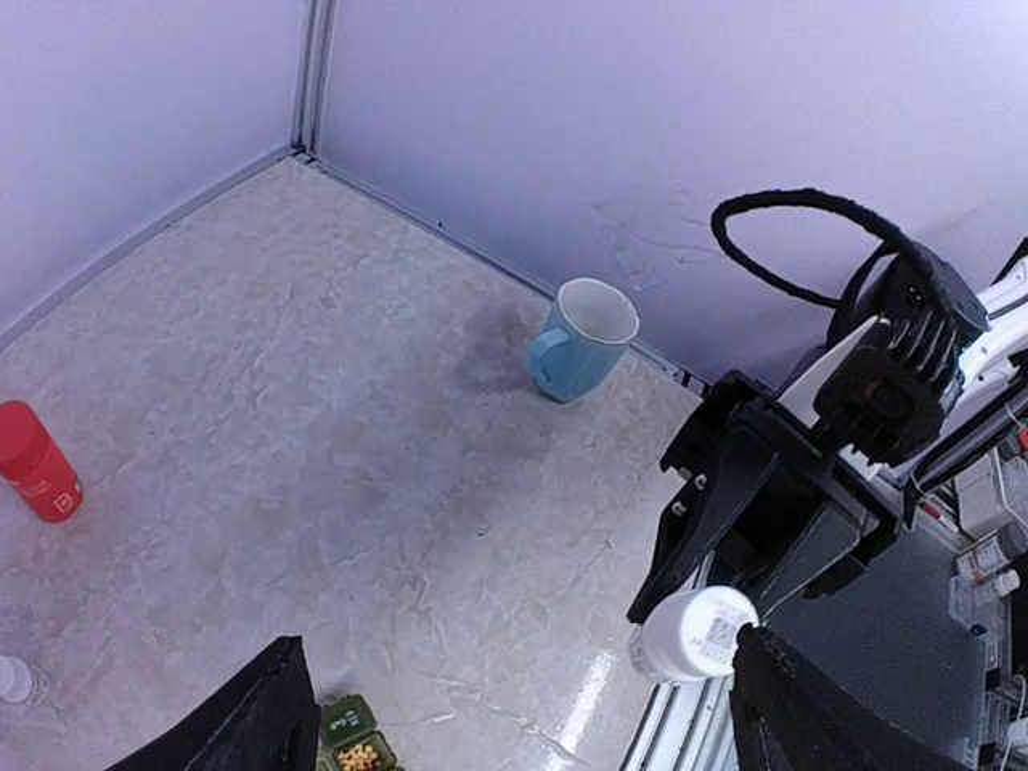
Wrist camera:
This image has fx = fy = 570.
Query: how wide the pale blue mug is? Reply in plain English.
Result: Roughly 7.6 cm.
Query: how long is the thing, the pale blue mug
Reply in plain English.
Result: It's about 12.7 cm long.
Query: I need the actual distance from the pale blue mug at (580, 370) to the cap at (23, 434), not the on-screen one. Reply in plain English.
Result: The distance is about 47.6 cm.
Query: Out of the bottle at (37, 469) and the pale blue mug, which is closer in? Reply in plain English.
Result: The bottle.
